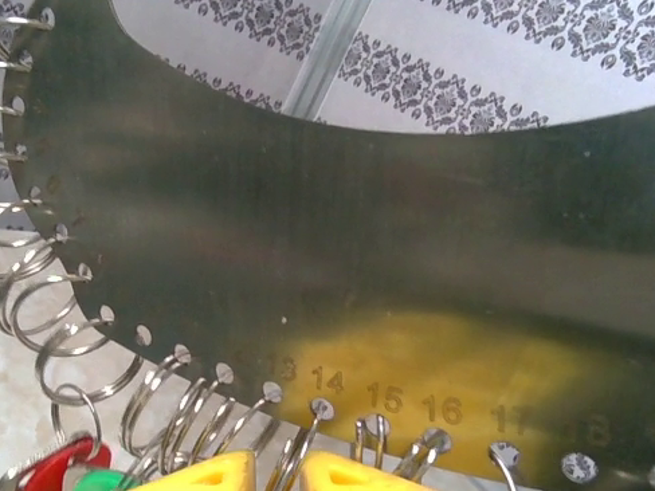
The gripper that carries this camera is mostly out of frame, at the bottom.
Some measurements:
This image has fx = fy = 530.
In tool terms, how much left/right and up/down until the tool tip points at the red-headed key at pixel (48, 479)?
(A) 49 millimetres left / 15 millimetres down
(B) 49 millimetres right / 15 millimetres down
A
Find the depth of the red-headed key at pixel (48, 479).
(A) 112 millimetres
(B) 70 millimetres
A
